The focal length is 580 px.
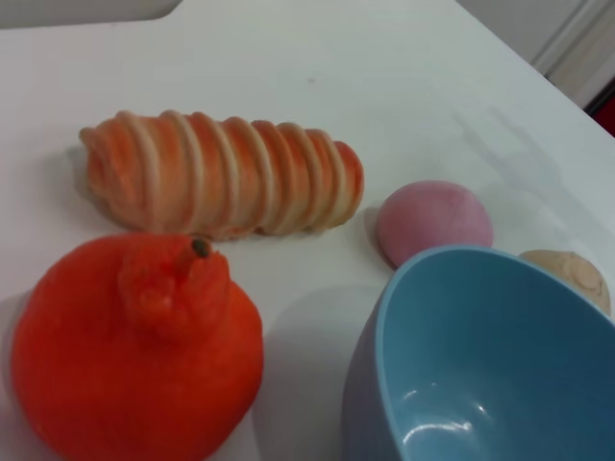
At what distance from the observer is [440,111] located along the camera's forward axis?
19.27 inches

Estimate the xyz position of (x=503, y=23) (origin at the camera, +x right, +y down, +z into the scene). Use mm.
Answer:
(342, -356, 1002)

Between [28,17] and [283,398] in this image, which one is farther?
[28,17]

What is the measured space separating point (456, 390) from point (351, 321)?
0.06 meters

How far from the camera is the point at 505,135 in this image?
1.686 feet

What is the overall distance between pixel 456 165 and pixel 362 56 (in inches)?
5.03

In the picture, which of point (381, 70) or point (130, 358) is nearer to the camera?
point (130, 358)

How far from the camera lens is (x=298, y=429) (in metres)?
0.24

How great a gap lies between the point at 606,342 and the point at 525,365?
0.116ft

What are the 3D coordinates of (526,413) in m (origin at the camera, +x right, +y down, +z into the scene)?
(0.099, 0.079, 0.259)

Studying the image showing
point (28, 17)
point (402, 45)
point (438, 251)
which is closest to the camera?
point (438, 251)

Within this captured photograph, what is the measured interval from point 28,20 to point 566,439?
0.36 metres

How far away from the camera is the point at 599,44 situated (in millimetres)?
1640

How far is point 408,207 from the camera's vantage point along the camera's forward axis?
32.3 centimetres

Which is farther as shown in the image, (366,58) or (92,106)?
(366,58)

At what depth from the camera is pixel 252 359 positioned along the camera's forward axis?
202 millimetres

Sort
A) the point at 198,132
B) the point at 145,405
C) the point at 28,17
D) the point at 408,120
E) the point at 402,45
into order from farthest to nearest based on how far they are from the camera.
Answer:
the point at 402,45
the point at 408,120
the point at 28,17
the point at 198,132
the point at 145,405

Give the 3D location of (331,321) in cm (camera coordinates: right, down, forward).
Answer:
(1.5, 4.3, 28.7)

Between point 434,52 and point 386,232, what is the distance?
0.30m

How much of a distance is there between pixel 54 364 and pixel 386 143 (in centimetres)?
29.4

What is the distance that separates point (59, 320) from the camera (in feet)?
0.61

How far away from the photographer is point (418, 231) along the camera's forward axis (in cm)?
31.8

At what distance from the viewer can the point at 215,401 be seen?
18.6 centimetres
